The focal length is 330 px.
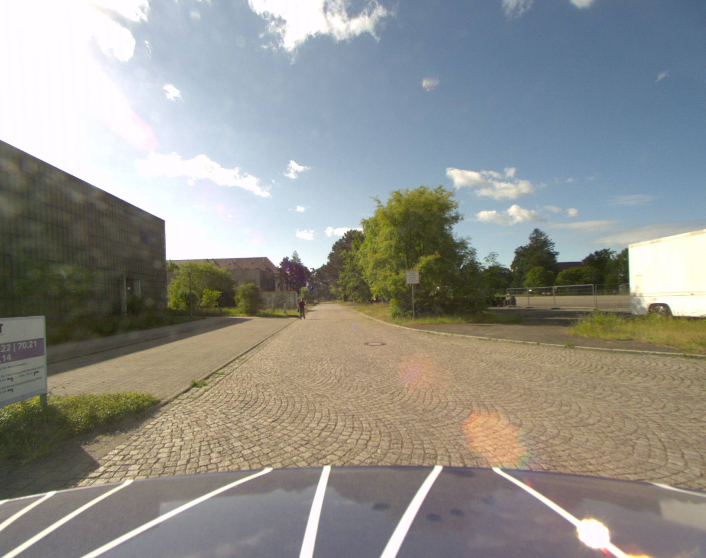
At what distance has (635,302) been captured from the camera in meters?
16.2

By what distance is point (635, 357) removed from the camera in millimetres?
8780

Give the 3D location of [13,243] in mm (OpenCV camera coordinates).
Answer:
(-18776, -1935, 16914)

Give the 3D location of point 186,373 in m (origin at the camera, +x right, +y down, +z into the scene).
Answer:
(-3.86, 2.18, 7.20)

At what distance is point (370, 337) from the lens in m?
13.7

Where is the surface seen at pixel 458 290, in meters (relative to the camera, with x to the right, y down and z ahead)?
(6.08, 0.74, 19.81)

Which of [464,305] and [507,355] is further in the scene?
[464,305]

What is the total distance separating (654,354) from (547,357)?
2583 mm

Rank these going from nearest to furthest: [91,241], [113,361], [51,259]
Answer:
[113,361] → [51,259] → [91,241]

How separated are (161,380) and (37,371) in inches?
114

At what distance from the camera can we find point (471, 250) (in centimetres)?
2072

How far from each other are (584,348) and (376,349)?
19.7 ft

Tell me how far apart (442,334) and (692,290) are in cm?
954

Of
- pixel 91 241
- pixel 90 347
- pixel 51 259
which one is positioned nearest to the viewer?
pixel 90 347

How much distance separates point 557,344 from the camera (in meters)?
10.9

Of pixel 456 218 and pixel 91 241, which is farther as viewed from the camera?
pixel 91 241

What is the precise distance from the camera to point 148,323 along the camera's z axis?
17897 mm

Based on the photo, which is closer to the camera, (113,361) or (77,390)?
(77,390)

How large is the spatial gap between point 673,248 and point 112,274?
111 ft

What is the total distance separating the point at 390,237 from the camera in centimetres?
2326

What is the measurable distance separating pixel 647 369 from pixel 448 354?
428 cm

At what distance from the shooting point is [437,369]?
25.5 ft

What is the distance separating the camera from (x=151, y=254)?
3136 cm
